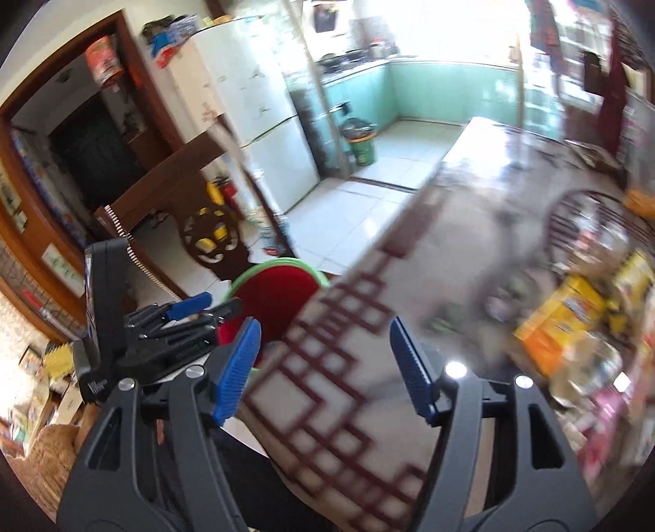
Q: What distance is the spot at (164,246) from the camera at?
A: approximately 2.201 metres
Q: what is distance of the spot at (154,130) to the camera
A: approximately 2.098 metres
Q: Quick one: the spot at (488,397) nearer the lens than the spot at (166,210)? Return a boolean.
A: true
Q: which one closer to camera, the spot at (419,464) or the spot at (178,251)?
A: the spot at (419,464)
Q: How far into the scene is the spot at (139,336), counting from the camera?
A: approximately 0.149 metres
